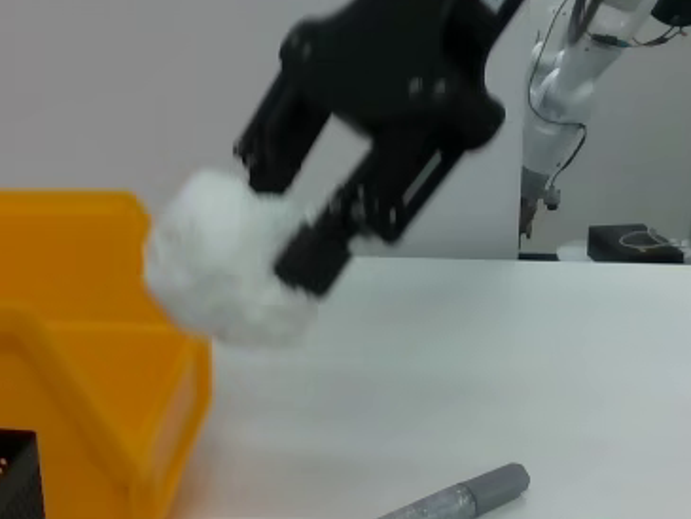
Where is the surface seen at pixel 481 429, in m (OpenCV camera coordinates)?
(0.063, 0.080, 0.551)

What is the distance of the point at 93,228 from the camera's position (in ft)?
1.632

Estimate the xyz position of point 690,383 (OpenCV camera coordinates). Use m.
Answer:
(0.171, 0.062, 0.597)

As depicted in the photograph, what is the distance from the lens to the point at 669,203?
2.447m

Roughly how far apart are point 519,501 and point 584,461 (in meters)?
0.049

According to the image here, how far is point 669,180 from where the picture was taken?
243.3 centimetres

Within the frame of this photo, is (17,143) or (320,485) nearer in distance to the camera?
(320,485)

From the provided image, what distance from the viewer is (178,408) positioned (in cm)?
46.1

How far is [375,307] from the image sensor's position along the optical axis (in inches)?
27.37

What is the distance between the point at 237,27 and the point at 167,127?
85 millimetres

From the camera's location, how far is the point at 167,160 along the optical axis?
79.5 centimetres

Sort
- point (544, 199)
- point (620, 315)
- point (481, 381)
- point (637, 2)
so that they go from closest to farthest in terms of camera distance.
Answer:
point (481, 381), point (620, 315), point (637, 2), point (544, 199)

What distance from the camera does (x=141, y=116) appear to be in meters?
0.786

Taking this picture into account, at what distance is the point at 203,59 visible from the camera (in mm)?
770

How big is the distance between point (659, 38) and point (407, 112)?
180.0cm

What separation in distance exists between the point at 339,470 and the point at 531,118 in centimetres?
151.0

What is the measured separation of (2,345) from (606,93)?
2.155m

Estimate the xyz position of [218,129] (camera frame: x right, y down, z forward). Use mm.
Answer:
(-87, -89, 786)

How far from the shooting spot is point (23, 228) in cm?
49.9

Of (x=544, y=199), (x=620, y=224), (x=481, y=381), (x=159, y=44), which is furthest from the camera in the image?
(x=620, y=224)

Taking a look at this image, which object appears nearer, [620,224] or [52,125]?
[52,125]

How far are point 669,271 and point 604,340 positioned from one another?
0.124 m

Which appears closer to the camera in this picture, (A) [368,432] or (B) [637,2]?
(A) [368,432]
